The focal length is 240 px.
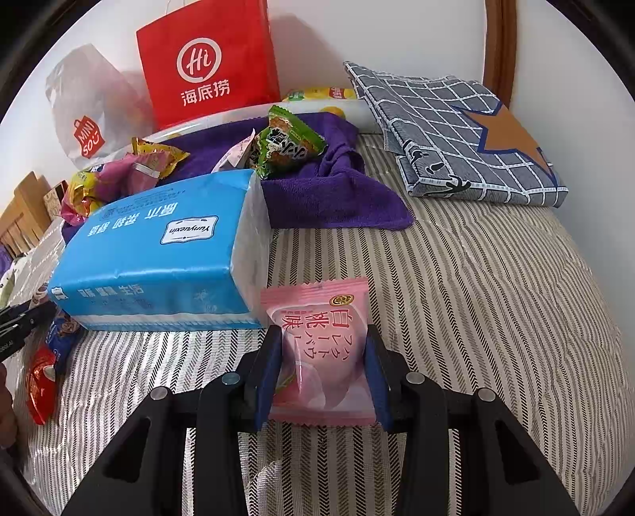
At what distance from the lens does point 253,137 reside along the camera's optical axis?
20.5 cm

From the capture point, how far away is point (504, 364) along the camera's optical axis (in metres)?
0.11

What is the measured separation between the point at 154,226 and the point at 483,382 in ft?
0.63

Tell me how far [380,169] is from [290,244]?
0.481 ft

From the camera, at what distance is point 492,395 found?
6.0cm

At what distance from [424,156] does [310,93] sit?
29.1 centimetres

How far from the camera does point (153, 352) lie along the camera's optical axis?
11.9cm

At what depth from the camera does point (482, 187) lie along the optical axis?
0.608 ft

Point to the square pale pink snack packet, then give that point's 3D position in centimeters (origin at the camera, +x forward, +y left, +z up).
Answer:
[324,348], at (10.0, -0.1, -3.3)

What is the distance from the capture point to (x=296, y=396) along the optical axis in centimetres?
9.4

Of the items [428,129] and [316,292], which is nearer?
[316,292]

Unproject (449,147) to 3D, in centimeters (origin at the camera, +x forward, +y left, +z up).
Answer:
(21.1, -13.5, 13.2)

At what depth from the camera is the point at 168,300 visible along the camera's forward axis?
97mm

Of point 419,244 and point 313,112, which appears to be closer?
point 419,244

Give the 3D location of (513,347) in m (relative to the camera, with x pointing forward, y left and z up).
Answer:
(0.112, -0.118, -0.048)

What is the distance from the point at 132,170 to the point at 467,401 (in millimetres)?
335

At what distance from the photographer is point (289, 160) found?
21.2 centimetres

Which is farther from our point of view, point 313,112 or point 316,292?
point 313,112

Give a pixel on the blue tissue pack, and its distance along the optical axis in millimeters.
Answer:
(158, 253), 90 millimeters
